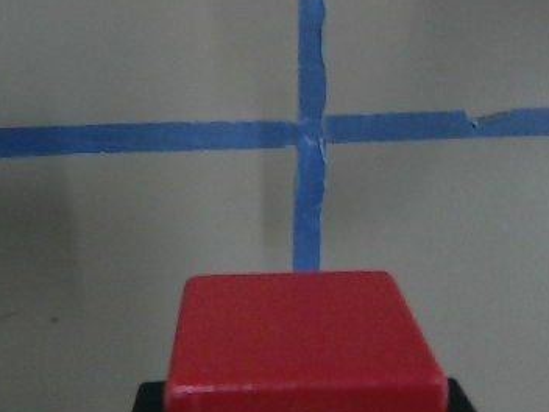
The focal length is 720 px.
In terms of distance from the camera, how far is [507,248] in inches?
9.80

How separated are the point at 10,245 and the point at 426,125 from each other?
5.44 inches

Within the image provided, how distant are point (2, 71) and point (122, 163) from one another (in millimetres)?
45

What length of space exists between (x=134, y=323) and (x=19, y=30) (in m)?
0.100

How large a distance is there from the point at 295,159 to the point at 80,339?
0.299 ft

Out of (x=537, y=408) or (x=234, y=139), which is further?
(x=537, y=408)

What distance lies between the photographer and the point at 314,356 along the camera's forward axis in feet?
0.474

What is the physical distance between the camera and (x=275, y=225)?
236 millimetres

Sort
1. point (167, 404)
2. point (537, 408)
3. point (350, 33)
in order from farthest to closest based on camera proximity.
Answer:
point (537, 408)
point (350, 33)
point (167, 404)

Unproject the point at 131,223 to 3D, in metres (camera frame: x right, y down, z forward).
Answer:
(-0.045, 0.006, 0.229)

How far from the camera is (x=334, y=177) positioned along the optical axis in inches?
9.23

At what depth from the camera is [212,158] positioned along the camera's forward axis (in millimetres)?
228

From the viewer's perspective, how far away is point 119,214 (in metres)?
0.228

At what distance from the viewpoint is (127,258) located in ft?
0.760

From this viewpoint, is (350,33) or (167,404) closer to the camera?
(167,404)

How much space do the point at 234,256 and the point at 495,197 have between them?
3.49 inches

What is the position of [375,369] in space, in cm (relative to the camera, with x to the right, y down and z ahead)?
(1.9, 3.1, 14.0)

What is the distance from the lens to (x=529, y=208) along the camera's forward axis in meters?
0.246

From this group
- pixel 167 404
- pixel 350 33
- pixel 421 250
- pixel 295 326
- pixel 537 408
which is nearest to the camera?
pixel 167 404

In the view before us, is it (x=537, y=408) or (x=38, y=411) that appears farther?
(x=537, y=408)

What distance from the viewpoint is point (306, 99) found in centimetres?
22.7

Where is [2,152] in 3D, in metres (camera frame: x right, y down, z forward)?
(-0.084, -0.016, 0.218)

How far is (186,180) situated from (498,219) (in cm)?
10.5
